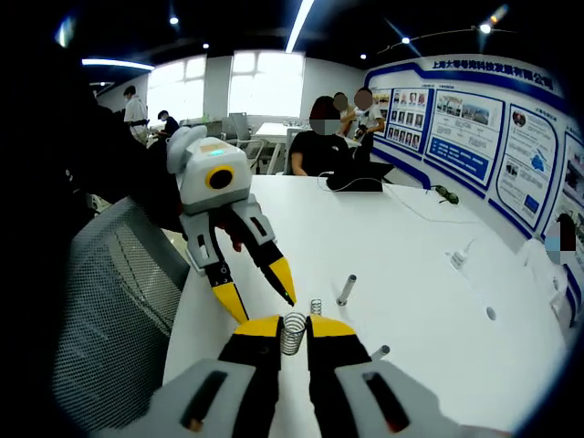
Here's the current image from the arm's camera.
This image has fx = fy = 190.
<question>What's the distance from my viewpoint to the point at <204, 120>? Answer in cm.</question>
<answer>365.4 cm</answer>
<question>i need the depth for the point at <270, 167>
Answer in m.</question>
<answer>1.966 m</answer>
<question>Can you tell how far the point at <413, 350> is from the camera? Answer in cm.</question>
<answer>19.2 cm</answer>
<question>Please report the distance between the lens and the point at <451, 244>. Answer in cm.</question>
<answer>42.7 cm</answer>
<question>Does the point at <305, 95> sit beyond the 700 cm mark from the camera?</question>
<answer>No</answer>
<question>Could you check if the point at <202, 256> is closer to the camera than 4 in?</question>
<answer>No</answer>
